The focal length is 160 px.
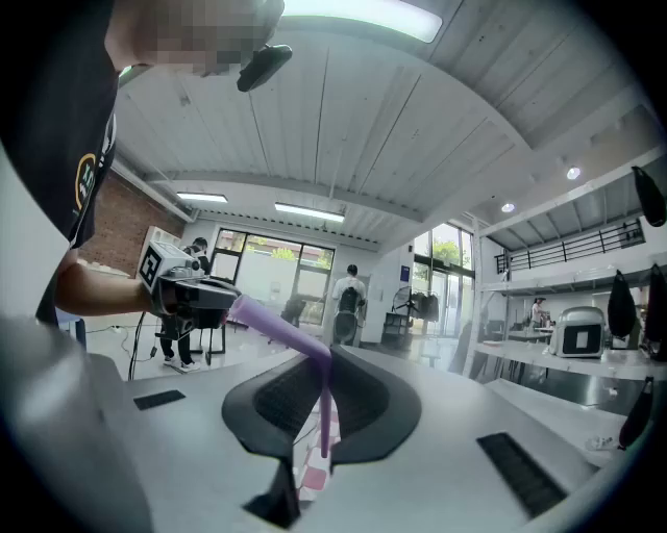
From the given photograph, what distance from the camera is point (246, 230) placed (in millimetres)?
4100

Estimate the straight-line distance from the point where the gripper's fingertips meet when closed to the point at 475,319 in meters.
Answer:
1.31

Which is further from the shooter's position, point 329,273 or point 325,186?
point 329,273

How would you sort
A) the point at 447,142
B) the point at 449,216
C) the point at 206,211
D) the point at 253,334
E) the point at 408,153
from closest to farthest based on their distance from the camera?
1. the point at 447,142
2. the point at 408,153
3. the point at 449,216
4. the point at 253,334
5. the point at 206,211

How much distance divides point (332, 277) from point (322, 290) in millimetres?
530

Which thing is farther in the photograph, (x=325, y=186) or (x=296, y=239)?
(x=296, y=239)

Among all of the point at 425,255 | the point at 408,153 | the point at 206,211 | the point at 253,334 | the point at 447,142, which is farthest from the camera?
the point at 425,255

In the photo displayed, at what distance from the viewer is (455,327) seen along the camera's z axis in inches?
182.12

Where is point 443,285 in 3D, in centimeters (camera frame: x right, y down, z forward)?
(385.0, 66.7, 480.3)

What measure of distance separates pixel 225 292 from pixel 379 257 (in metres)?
4.34

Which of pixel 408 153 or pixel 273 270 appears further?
pixel 273 270

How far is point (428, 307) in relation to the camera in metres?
4.03

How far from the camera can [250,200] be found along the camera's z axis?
10.098 feet

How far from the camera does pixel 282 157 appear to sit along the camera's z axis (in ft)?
5.99

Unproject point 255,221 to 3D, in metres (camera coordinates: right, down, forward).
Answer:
(-2.102, -1.244, 3.951)

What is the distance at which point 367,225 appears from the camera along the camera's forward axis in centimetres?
345.0

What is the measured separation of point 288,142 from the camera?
156.8 centimetres

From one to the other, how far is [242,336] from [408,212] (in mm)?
4070

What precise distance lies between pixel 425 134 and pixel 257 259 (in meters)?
4.40

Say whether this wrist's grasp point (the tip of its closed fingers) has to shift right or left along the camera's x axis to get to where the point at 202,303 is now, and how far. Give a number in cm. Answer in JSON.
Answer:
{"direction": "left", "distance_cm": 18.0}

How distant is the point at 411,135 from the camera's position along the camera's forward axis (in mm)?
1233

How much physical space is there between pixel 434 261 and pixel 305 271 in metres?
4.27

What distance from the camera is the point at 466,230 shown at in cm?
546.3

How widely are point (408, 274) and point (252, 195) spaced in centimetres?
441.3

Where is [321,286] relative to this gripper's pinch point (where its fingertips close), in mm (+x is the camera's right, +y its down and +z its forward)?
(-310, 507, 4215)

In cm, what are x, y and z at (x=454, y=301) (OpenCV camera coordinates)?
(441.7, 126.0, 479.2)

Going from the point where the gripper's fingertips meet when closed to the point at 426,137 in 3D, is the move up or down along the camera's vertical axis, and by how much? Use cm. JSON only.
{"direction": "up", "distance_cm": 137.5}
